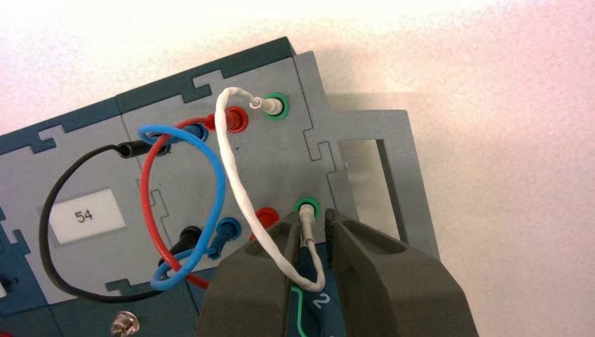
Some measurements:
- distance from camera to the point at <578, 196>: 22.7 centimeters
- 3D dist the point at <457, 262> to the point at <86, 100>: 34.3 centimeters
- distant one of the point at <86, 100>, the point at <31, 250>: the point at <86, 100>
- direct distance the point at <31, 250>–the point at <398, 44>: 28.2 centimeters
- distance camera to the point at <457, 262>: 24.8 centimeters
- the point at <19, 95> distance from lens: 25.8 centimeters
- distance between the point at <466, 152> and the point at <578, 196>: 9.2 centimeters
